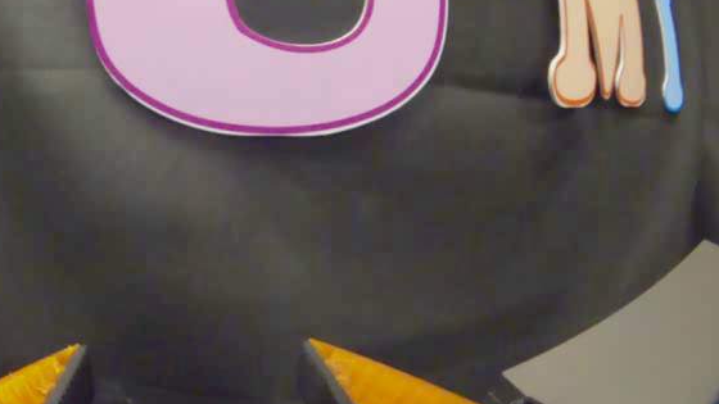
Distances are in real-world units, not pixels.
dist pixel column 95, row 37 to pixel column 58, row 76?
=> 4.1 centimetres
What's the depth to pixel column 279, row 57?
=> 27.0 centimetres
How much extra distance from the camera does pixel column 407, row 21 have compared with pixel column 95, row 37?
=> 7.3 centimetres
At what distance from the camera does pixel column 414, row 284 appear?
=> 40.0 centimetres
